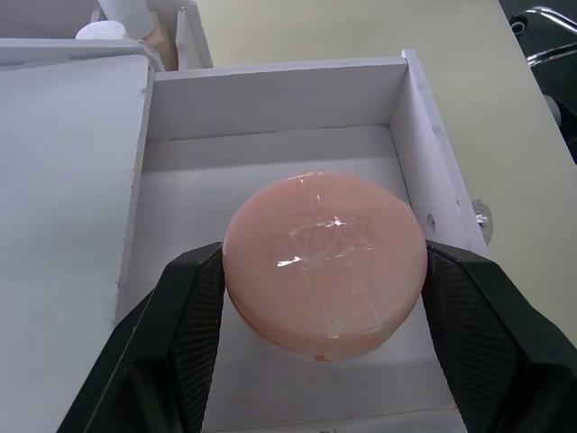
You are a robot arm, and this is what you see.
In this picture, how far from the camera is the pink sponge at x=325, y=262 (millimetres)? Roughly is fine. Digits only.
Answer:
91
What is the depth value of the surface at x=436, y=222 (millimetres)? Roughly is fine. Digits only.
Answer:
134
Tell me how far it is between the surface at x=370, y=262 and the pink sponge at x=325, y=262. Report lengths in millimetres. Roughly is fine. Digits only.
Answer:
11
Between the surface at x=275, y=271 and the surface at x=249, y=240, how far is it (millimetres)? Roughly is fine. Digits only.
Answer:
11
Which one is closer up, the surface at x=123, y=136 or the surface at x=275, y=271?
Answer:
surface at x=275, y=271
